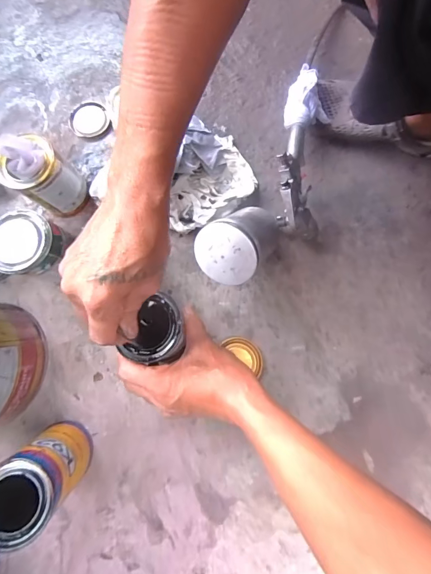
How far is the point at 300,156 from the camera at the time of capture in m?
0.48

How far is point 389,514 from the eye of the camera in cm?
24.1

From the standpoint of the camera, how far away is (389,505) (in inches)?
9.69

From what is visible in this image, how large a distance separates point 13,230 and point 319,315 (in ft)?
1.34

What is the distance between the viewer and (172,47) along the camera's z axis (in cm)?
21.3

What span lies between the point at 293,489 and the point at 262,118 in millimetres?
503

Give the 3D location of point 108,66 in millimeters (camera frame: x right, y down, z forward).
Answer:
(-184, -384, 555)

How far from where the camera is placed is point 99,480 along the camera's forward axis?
51.8cm

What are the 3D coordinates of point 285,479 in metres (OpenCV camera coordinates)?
(0.054, 0.139, 0.298)

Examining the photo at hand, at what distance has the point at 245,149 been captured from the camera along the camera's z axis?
0.55 meters

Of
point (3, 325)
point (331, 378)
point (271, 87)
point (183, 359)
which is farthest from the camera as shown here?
point (271, 87)

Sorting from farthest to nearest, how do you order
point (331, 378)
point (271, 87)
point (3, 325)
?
point (271, 87)
point (331, 378)
point (3, 325)

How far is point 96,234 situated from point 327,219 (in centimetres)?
36.9

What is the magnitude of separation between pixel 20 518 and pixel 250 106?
60.0 centimetres

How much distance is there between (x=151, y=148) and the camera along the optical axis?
9.92 inches

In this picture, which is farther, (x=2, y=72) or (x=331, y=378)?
(x=2, y=72)

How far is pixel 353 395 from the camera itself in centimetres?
50.2

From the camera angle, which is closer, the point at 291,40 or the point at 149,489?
the point at 149,489

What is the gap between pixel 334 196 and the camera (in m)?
0.54

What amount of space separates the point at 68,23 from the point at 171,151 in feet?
1.74

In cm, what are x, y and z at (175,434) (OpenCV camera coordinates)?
(-5.0, 18.4, 51.5)

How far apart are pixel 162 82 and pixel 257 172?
33.6 cm

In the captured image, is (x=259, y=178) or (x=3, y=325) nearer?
(x=3, y=325)
